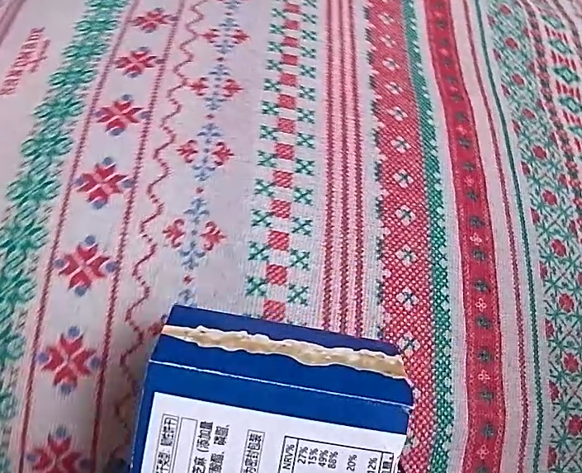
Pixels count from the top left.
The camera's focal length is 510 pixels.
nearest to cam (point column 324, row 140|point column 376, row 53)	Point column 324, row 140.
viewer distance to point column 53, row 156	158 mm.
line length point column 324, row 140 to point column 388, row 106	33 mm.
range to point column 404, row 106	190 mm.
distance between point column 53, row 156 and point column 2, row 334	62 mm.
point column 2, row 334 depth value	129 mm.
